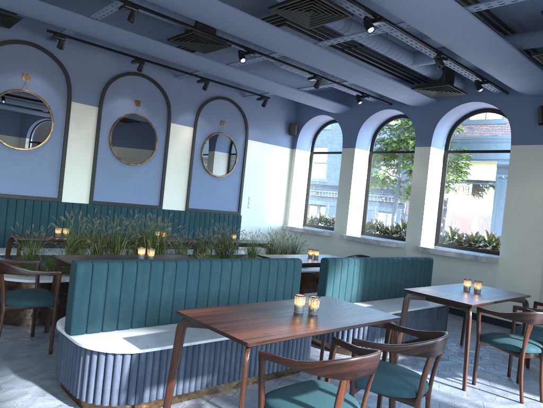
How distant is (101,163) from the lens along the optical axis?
7.53 meters

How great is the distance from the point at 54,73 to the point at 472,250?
713cm

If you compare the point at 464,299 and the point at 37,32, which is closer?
the point at 464,299

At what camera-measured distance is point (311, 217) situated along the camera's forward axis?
10529 mm

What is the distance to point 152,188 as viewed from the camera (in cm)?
817

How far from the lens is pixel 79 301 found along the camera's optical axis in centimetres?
317

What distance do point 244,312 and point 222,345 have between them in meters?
0.63

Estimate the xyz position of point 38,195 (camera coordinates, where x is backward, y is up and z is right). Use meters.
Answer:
(-6.93, 0.13, -3.43)

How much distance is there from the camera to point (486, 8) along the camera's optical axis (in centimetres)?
440

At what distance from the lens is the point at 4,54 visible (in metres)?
6.50

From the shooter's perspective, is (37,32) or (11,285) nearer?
(11,285)

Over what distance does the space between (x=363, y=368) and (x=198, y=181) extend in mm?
6872

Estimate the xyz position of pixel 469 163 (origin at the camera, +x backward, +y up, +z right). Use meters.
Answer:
(-7.97, 0.69, 3.36)

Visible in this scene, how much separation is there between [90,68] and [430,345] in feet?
21.6

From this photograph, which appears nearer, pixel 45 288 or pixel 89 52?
pixel 45 288

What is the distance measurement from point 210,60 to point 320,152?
4129 millimetres

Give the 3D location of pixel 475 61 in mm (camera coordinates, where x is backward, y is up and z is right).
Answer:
(-5645, 1703, 2454)

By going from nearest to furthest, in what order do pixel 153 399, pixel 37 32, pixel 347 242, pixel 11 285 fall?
pixel 153 399 < pixel 11 285 < pixel 37 32 < pixel 347 242

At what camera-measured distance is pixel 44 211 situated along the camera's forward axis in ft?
22.7

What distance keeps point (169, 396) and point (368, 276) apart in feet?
10.1

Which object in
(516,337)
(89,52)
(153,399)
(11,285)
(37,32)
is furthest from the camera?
(89,52)

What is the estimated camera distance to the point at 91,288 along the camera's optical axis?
3.22 m

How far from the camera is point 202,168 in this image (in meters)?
8.84
